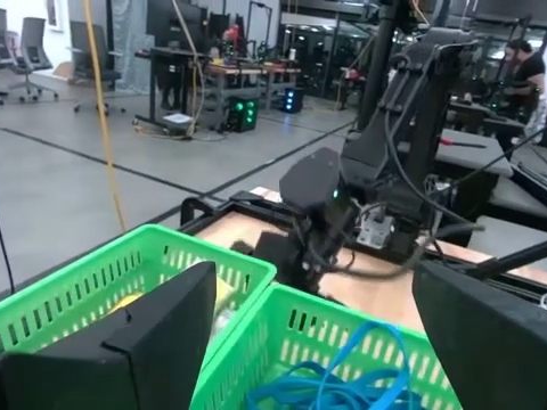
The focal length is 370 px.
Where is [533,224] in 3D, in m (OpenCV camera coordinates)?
(0.683, 0.052, 0.944)

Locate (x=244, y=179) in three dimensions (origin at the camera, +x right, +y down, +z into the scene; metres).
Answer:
(-0.271, -0.238, 3.462)

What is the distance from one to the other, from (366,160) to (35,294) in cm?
36.8

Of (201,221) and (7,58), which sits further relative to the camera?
(7,58)

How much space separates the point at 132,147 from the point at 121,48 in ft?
7.737

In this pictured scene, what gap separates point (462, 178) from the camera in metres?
0.991

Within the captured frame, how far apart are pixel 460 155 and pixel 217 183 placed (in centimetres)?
242.4

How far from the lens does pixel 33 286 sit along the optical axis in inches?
8.12

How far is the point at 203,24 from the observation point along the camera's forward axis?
14.188 ft

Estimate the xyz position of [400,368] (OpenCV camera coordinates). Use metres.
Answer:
(0.075, 0.097, 0.216)

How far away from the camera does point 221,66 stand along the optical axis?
4669 mm

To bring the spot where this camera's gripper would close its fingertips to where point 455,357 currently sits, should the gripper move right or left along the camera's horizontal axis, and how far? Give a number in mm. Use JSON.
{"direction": "right", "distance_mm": 30}

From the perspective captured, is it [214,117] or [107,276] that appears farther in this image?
[214,117]

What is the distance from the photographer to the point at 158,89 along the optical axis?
4.800m

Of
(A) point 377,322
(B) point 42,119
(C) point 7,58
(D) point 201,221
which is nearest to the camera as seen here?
(A) point 377,322

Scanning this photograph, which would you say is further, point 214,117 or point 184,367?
point 214,117

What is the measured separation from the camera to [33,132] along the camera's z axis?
3.795 m

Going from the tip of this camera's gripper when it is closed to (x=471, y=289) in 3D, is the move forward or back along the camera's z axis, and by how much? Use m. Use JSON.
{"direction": "back", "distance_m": 0.028}

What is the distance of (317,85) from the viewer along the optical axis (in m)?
5.895

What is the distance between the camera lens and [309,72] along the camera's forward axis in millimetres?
5826

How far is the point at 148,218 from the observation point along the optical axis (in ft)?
8.283

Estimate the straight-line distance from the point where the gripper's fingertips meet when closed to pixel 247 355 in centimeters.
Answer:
12.4

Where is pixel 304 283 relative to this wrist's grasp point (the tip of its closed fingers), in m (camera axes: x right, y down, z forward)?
(0.024, 0.070, 0.317)

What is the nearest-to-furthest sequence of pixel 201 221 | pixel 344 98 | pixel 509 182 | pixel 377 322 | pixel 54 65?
pixel 377 322 < pixel 201 221 < pixel 509 182 < pixel 54 65 < pixel 344 98

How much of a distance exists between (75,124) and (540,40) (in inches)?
229.42

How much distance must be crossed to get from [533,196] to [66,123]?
4573 millimetres

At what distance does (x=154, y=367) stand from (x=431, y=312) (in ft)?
0.223
